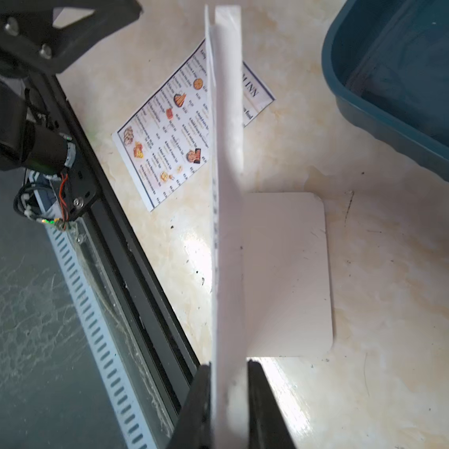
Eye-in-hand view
If I'm the end effector, what's the offset to the curled menu from my fingertips, in mm? Tell me briefly. 98 millimetres to the left, 24 millimetres up and 318 millimetres forward from the fingertips.
